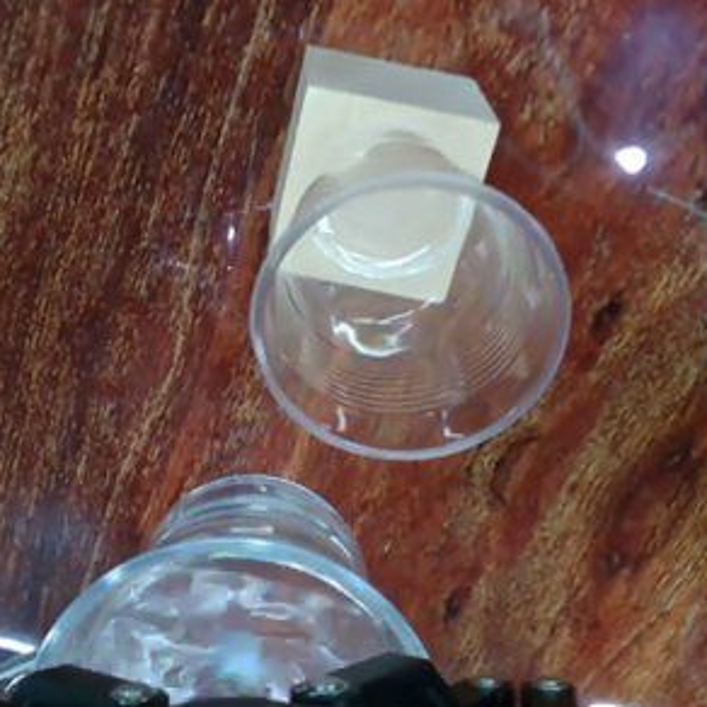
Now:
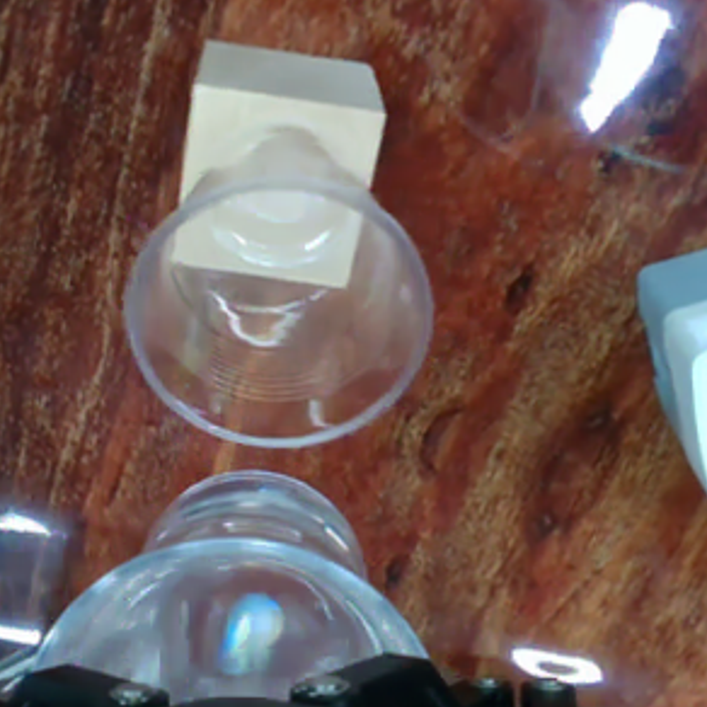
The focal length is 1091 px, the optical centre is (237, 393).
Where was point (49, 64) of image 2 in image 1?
[145, 62]
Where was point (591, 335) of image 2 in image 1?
[677, 368]
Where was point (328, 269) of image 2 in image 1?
[427, 283]
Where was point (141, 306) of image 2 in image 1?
[263, 312]
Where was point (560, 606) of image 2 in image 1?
[622, 648]
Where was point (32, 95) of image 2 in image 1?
[125, 93]
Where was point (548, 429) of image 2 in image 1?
[625, 464]
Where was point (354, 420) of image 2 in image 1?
[480, 433]
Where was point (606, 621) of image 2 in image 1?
[668, 665]
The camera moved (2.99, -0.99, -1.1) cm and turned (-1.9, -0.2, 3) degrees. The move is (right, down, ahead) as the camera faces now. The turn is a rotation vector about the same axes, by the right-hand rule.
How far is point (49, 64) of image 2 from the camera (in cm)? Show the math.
In image 1: (145, 62)
Lens distortion: small
Without the rotation = (145, 62) rotated by (1.9, 0.2, -3) degrees = (130, 27)
Disparity in x = 130 - 49 = 81 px
Pixels from centre = 130 - 237 = -107 px
Depth = (focal length * move right - pixels from centre * move ahead) / disparity = (1091 * 2.99 - (-107) * (-1.1)) / 81 = (3262.09 - 117.7) / 81 = 3144.39 / 81 = 38.8 cm
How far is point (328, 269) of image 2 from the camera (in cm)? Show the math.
In image 1: (427, 283)
Lens distortion: small
Without the rotation = (427, 283) rotated by (1.9, 0.2, -3) degrees = (425, 236)
Disparity in x = 425 - 328 = 97 px
Pixels from centre = 425 - 237 = 188 px
Depth = (focal length * move right - pixels from centre * move ahead) / disparity = (1091 * 2.99 - 188 * (-1.1)) / 97 = (3262.09 - (-206.8)) / 97 = 3468.89 / 97 = 35.8 cm
